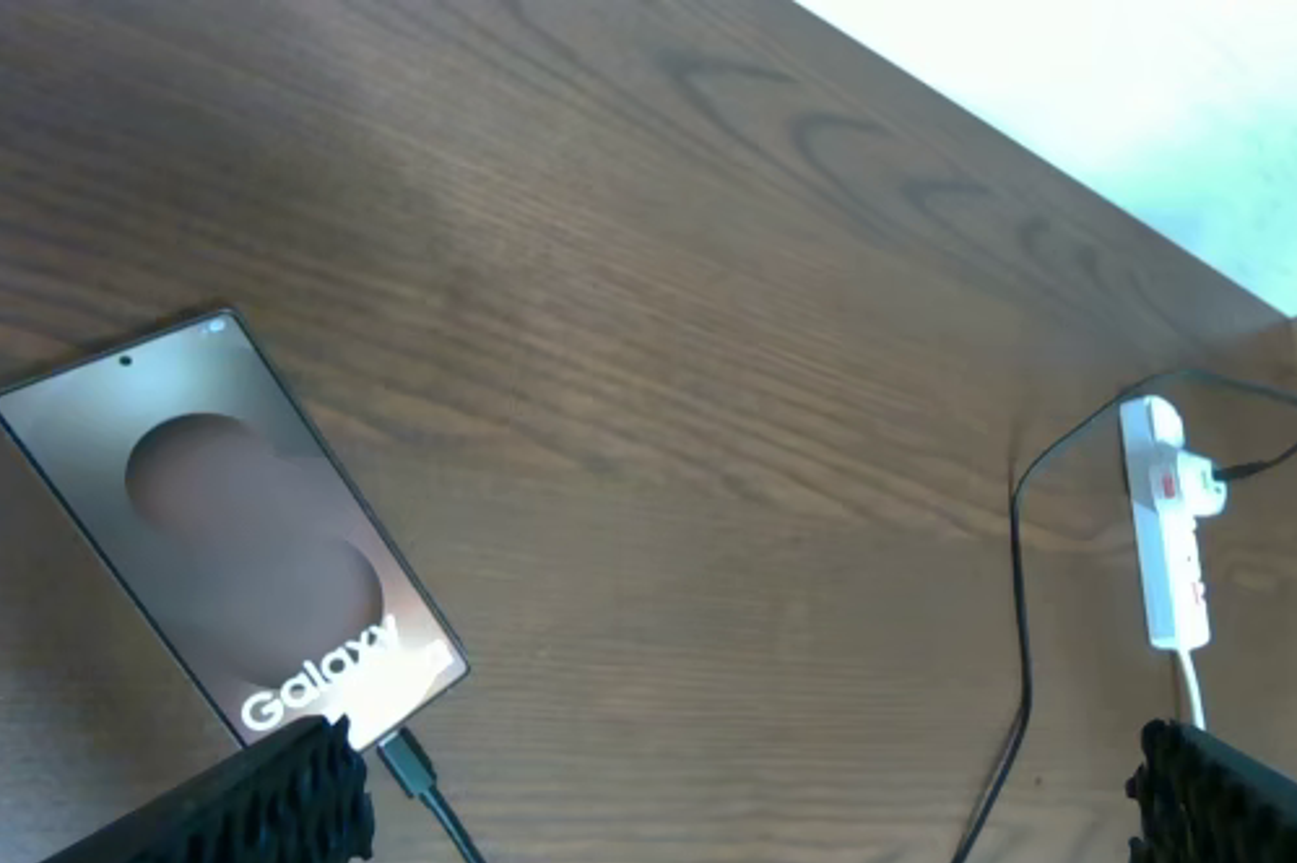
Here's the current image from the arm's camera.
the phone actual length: 6.3 in
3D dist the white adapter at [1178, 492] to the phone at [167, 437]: 25.3 in
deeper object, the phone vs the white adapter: The white adapter
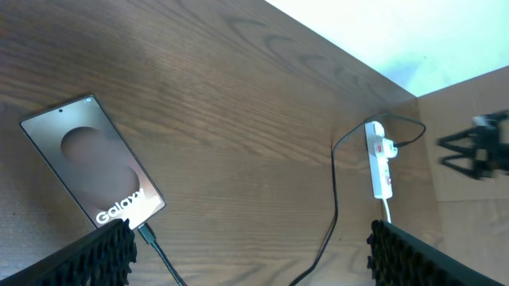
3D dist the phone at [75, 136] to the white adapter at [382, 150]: 25.2 in
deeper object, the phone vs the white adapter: The white adapter
